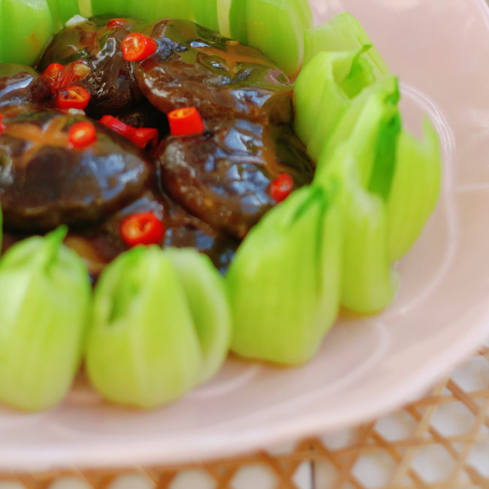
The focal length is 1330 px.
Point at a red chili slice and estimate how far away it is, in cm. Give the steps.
Location: (131, 132)
Endpoints: (101, 119), (158, 142)
Size in pixels = √((158 − 101)² + (142 − 119)²) = 61 px
Physical size ≈ 1.6 cm
Distance from the camera = focal length × physical size / size in pixels = 1330 × 1.6 / 61 = 34.9 cm
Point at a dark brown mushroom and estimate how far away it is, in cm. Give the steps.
Location: (211, 74)
Endpoints: (136, 63), (290, 101)
Size in pixels = √((290 − 136)² + (101 − 63)²) = 159 px
Physical size ≈ 4.1 cm
Distance from the camera = focal length × physical size / size in pixels = 1330 × 4.1 / 159 = 34.3 cm
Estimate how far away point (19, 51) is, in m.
0.362
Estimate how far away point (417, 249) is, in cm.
34.6
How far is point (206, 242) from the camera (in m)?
0.330
